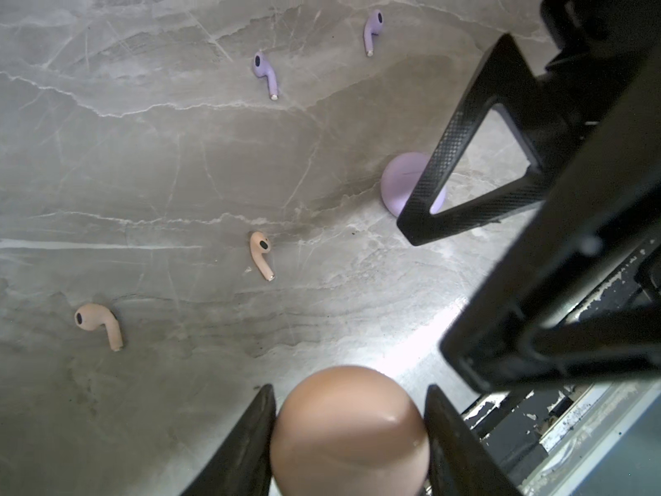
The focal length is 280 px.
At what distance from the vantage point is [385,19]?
0.24 m

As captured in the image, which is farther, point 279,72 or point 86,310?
point 279,72

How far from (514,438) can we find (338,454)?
19.9 cm

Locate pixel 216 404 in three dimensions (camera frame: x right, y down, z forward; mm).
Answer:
(-75, 97, 191)

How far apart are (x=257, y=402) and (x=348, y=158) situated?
0.581 feet

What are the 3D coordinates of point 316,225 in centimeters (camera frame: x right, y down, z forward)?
(-1.0, -1.6, 21.1)

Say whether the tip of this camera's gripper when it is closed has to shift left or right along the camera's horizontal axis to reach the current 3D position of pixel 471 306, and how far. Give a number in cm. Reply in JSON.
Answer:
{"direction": "right", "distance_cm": 2.4}

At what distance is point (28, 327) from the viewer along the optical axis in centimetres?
18.9

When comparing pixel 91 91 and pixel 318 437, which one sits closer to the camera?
pixel 318 437

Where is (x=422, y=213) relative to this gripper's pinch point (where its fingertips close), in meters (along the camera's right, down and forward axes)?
(0.035, -0.064, 0.026)

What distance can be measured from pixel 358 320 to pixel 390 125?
0.15m

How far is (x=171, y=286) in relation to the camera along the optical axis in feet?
0.65

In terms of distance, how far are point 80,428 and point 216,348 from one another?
0.09m

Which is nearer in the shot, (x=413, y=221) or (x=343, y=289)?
(x=413, y=221)

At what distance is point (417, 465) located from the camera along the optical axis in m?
0.08

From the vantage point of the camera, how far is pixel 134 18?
0.22 m

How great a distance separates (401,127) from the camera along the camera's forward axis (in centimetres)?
22.7

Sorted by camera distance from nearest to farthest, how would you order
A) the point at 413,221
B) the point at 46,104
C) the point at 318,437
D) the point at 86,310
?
the point at 318,437, the point at 413,221, the point at 86,310, the point at 46,104

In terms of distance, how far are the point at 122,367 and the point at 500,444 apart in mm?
267

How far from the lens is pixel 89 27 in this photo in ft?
0.71

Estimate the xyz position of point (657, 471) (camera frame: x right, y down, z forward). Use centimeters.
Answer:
(25.8, 16.5, 20.3)

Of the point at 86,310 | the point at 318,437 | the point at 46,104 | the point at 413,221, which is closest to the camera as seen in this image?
the point at 318,437

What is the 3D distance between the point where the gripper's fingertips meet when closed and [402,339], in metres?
0.12

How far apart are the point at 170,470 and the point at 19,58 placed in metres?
0.28

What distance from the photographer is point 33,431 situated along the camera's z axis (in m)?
0.18

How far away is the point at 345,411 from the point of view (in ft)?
0.26

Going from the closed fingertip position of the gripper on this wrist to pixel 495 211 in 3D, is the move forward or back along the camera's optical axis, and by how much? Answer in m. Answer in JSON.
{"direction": "forward", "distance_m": 0.024}
